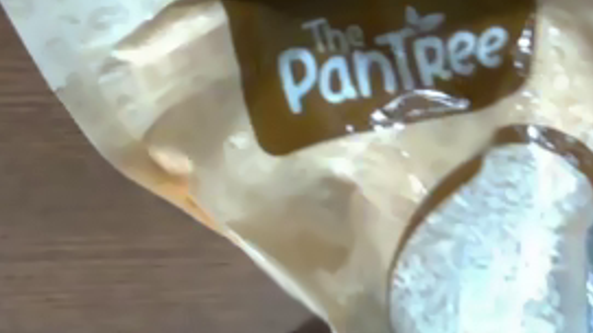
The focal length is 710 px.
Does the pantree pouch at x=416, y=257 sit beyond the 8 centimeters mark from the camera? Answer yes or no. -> yes
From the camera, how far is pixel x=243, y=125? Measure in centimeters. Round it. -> It's 16 centimeters away.
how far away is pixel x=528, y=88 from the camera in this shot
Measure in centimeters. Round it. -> Pixel x=528, y=88 sits about 16 centimeters away.
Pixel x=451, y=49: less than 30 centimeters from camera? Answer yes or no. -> yes
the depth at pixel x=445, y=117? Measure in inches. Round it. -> Close to 6 inches.
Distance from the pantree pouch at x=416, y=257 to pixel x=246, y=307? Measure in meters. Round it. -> About 0.07 meters.
